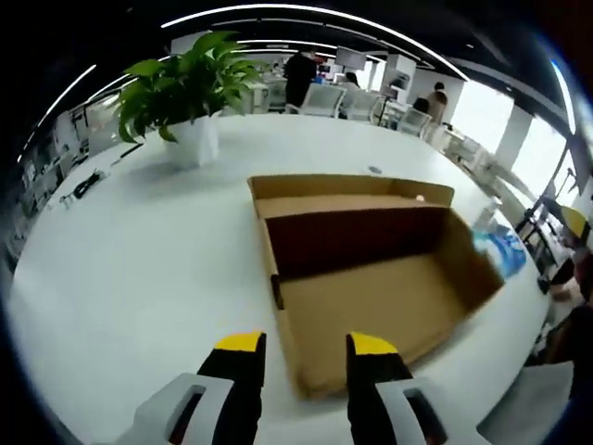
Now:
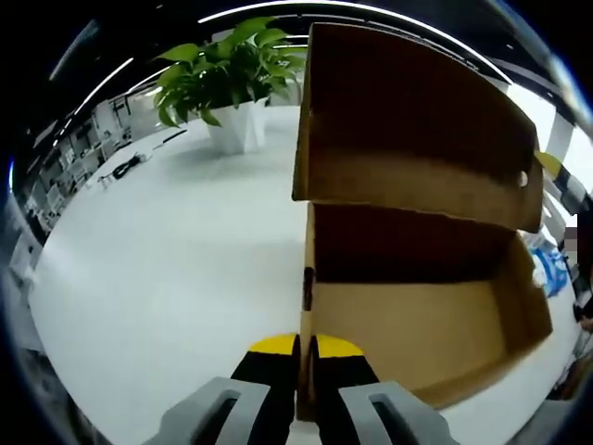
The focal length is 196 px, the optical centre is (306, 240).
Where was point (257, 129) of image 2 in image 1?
[211, 142]
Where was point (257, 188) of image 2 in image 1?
[214, 201]
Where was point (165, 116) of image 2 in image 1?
[124, 132]
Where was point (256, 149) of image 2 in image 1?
[211, 162]
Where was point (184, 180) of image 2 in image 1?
[145, 196]
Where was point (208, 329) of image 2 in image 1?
[186, 335]
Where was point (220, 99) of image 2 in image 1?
[178, 115]
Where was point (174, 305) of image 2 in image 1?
[151, 317]
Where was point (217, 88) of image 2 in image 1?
[175, 104]
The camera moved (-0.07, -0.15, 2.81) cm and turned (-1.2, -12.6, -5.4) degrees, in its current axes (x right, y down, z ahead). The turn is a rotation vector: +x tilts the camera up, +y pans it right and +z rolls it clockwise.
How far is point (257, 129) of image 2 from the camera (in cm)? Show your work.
In image 1: (211, 142)
Lens distortion: too large to triangulate
Estimated depth ≈ 40.3 cm
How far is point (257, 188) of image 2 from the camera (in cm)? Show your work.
In image 1: (214, 201)
Lens distortion: too large to triangulate
Estimated depth ≈ 32.3 cm
